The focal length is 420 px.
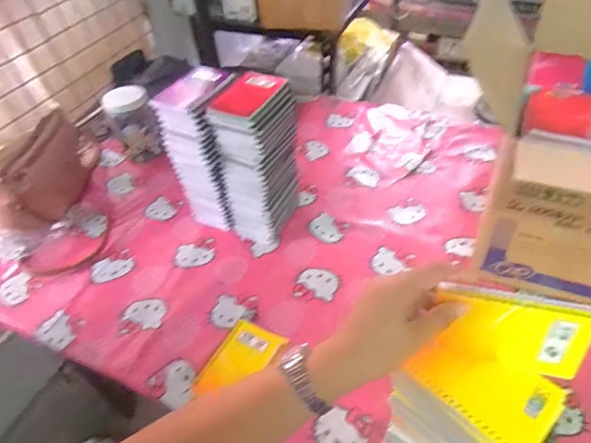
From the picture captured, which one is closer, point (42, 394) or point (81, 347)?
point (81, 347)

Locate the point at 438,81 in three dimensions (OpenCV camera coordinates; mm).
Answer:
(589, -576, 1715)

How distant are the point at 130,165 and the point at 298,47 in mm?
788

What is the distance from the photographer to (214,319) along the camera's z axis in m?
0.730

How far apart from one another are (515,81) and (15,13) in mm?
970

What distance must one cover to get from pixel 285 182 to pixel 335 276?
20.9 cm

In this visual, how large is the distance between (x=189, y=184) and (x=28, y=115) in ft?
1.533

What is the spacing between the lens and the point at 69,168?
101.4 cm

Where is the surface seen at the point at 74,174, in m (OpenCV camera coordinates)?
(-0.522, -0.112, 1.034)

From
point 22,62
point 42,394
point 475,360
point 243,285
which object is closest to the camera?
point 475,360

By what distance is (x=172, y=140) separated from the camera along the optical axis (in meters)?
0.755

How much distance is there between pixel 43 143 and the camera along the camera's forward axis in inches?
35.97

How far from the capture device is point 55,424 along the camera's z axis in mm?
1088

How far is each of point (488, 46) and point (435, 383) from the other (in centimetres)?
62.2

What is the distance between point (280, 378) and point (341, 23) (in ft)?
3.614

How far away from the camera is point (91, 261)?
2.765 ft

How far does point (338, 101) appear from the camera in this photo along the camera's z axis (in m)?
1.197

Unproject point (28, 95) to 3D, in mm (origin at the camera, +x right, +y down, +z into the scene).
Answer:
(-576, -272, 949)

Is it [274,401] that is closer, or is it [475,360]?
[274,401]

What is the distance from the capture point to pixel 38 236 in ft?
2.775

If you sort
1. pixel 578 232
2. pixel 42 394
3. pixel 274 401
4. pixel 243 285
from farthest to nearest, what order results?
pixel 42 394 > pixel 243 285 > pixel 578 232 > pixel 274 401

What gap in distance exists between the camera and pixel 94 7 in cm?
111.4

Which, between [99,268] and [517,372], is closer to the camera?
[517,372]
